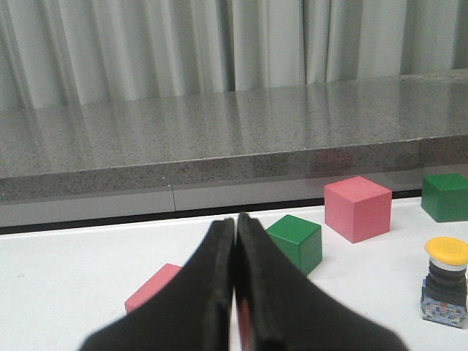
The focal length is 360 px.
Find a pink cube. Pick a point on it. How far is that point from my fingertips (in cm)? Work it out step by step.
Where the fingertips would meet: at (233, 263), depth ~ 11.6 cm
Pink cube: at (358, 204), depth ~ 44.5 cm
Forward = object depth - fingertip depth = 44.5 - 11.6 = 32.9 cm
Right of the fingertips ~ 15.3 cm
Down from the fingertips ~ 2.1 cm
Distance = sqrt(forward**2 + right**2 + down**2) = sqrt(32.9**2 + 15.3**2 + 2.1**2) = 36.3 cm
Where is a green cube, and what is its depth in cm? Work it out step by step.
Location: (296, 235)
Edge pixels: (281, 219), (321, 258)
Apparent size = sqrt((321 - 281)**2 + (258 - 219)**2) = 56 px
True size ~ 6.4 cm
Distance from the camera = focal length * true size / apparent size = 360 * 6.4 / 56 = 41.1 cm
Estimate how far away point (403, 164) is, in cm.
53.7
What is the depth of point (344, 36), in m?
1.070
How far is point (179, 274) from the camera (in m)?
0.079
